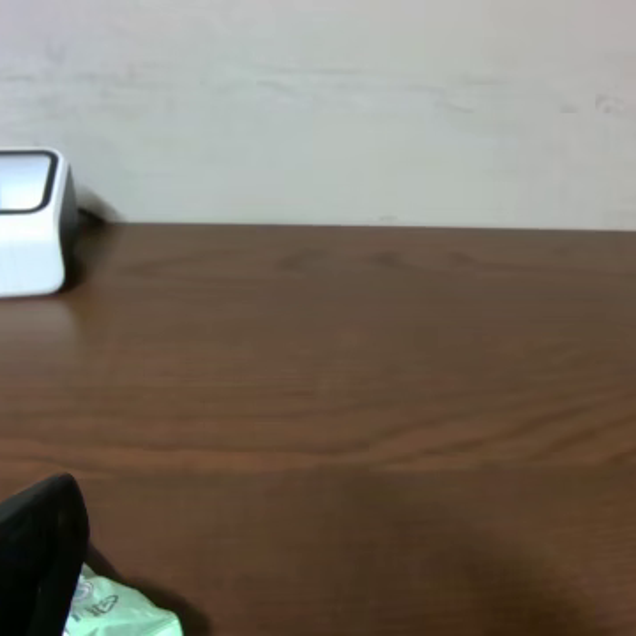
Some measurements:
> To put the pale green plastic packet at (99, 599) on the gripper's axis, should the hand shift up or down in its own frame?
Down
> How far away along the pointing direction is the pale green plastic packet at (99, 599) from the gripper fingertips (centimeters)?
8.6 cm
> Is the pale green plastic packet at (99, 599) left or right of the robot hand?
Left
